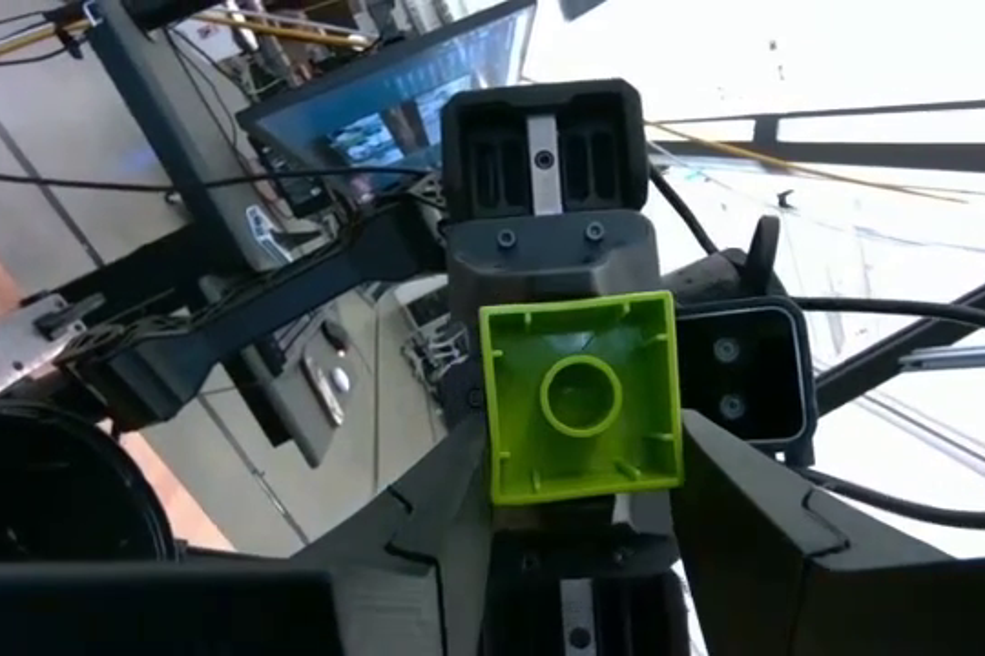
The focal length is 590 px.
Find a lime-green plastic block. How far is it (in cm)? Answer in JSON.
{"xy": [579, 354], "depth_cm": 9.7}
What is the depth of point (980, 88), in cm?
166.6
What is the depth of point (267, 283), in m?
0.506
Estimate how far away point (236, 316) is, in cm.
50.1
